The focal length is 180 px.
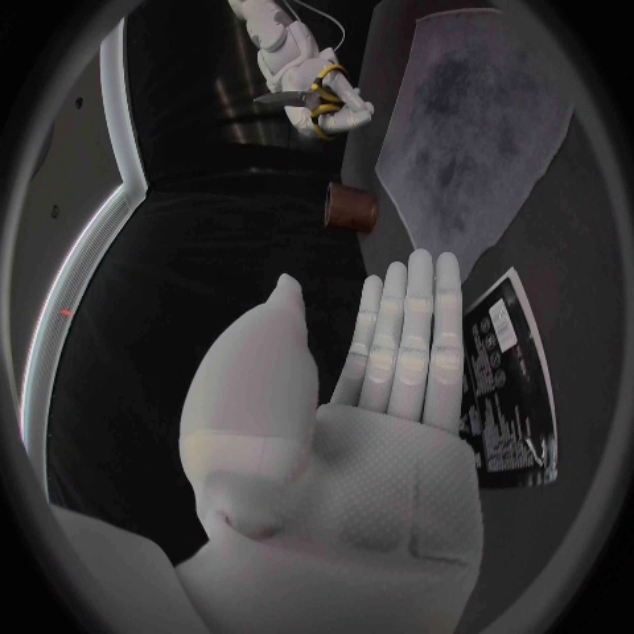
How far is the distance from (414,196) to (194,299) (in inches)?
32.27

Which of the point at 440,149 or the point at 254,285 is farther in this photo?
the point at 254,285

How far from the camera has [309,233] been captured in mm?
938

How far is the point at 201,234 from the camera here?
843 mm

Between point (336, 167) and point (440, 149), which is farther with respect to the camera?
point (336, 167)

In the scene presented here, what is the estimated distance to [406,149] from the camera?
0.765 ft

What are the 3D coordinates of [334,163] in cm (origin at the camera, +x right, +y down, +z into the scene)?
(12.9, -93.0, 114.7)

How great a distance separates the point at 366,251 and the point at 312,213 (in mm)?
718

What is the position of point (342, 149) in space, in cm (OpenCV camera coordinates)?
(18.3, -98.2, 107.8)

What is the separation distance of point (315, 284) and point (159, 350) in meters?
0.714

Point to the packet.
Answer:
[510, 383]

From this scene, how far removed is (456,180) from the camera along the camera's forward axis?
0.468 feet

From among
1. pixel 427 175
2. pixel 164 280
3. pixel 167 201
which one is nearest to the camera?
pixel 427 175

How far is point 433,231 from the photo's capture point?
18.9 cm

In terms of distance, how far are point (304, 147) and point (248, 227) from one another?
26.41 inches

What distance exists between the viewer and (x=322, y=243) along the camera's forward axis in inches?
36.21

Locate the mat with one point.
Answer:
(476, 119)

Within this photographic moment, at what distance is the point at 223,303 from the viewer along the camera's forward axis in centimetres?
68.5

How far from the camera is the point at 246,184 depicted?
1.065 meters
